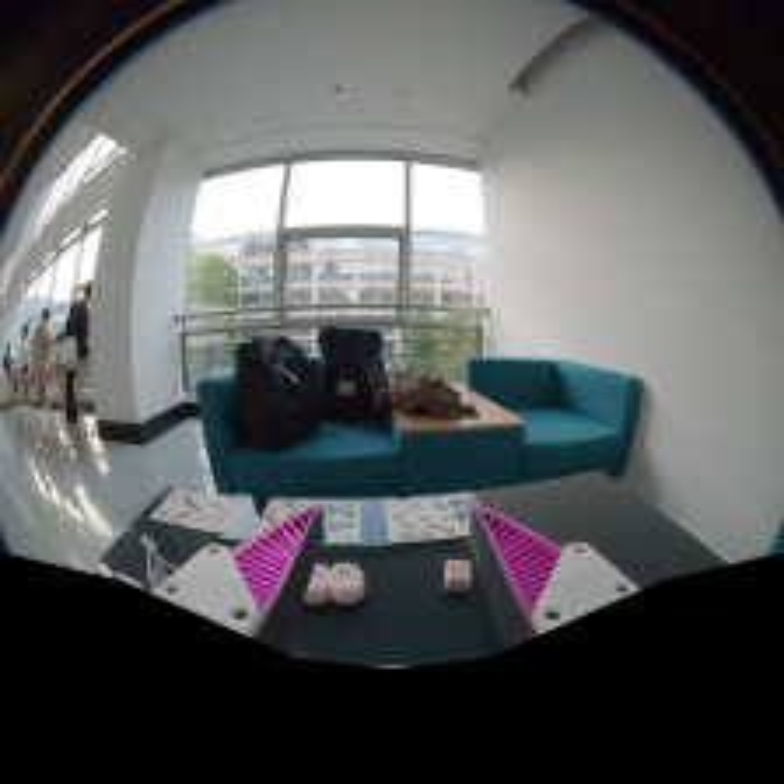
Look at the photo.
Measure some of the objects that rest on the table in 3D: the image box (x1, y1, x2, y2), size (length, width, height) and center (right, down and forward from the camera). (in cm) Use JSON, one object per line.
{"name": "small pink box", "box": [444, 560, 472, 592], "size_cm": [3.9, 3.8, 3.5], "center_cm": [9.9, 28.7, 39.9]}

